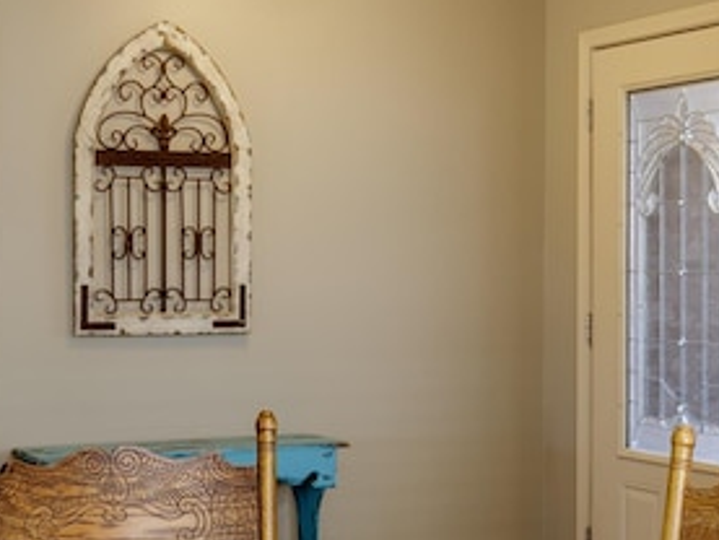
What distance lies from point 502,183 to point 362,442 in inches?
41.9

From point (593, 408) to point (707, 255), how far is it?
747mm

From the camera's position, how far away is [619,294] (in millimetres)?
5331

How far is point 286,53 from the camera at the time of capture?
5.32m

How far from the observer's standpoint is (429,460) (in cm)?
554

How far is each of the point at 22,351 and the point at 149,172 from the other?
27.8 inches

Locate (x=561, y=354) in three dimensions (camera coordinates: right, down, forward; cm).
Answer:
(72, 30, 561)

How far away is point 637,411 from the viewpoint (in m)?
5.29

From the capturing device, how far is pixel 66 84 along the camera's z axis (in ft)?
16.3

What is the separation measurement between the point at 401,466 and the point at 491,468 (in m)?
0.37

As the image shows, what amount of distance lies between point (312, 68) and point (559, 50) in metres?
0.91

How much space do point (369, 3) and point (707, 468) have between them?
1.93 metres

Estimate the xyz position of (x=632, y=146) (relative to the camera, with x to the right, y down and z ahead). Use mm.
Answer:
(902, -406, 5306)

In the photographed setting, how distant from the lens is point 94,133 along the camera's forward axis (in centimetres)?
495

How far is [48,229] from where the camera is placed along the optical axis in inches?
194

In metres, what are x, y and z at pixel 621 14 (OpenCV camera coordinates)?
(0.87, -0.84, 5.33)

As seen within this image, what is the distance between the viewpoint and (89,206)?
16.2ft

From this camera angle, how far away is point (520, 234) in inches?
225
